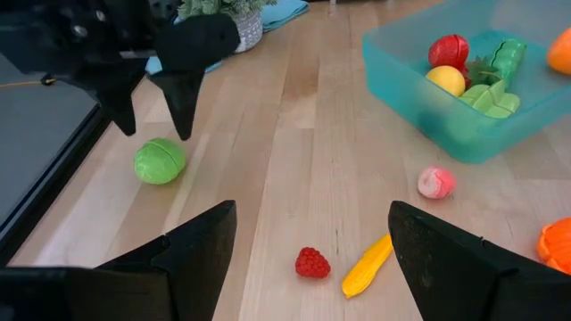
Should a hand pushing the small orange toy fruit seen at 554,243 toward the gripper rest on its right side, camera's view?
yes
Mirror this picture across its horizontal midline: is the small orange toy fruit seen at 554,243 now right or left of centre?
right
